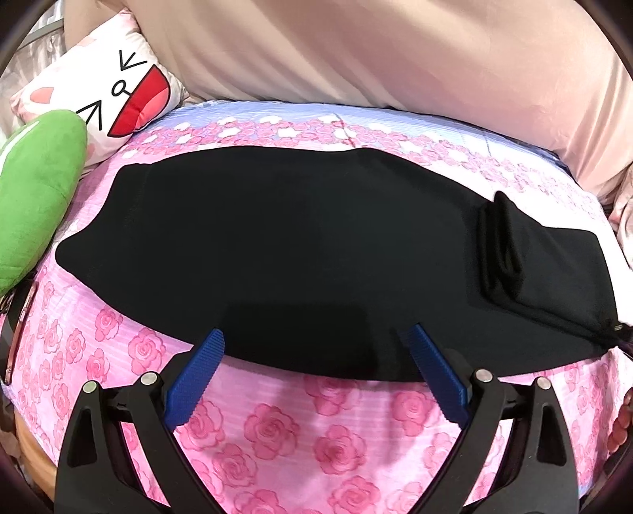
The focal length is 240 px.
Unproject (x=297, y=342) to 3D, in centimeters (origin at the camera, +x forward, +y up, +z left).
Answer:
(14.7, -5.3, 1.1)

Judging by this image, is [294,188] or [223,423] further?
[294,188]

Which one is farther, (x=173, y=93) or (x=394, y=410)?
(x=173, y=93)

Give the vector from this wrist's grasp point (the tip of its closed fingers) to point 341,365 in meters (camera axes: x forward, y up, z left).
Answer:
(0.010, -0.032, -0.017)

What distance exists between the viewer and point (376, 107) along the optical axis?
0.43m

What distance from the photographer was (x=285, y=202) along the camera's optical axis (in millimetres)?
199

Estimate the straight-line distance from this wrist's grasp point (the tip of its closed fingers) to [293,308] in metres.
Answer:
0.03

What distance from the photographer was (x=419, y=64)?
0.937ft

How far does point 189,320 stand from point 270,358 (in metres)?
0.06

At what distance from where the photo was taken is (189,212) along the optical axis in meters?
0.20

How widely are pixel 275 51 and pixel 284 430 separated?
534 millimetres

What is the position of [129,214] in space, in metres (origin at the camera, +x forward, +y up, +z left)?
(0.197, 0.045, 0.193)

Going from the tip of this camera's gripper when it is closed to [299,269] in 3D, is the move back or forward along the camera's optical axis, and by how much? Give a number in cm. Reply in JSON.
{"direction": "forward", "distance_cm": 3.9}

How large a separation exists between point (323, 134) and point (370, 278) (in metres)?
0.28

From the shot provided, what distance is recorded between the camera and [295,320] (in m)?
0.15

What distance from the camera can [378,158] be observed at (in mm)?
241

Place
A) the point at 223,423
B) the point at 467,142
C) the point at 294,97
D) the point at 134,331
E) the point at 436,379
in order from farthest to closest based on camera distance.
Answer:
the point at 294,97
the point at 467,142
the point at 134,331
the point at 223,423
the point at 436,379

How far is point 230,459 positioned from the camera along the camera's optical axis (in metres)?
0.10

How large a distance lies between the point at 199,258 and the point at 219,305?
0.04 m

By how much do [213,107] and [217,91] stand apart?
4.2 centimetres

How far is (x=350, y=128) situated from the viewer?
0.36 metres

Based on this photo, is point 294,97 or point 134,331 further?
point 294,97

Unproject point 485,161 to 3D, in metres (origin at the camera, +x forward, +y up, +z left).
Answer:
(0.337, 0.177, -0.310)

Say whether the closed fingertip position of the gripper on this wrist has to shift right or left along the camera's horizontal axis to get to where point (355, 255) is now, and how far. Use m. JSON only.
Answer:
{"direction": "right", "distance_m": 0.029}

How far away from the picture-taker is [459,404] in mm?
60

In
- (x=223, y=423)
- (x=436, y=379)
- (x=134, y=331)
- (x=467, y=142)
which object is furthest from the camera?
(x=467, y=142)

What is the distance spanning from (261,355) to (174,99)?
613mm
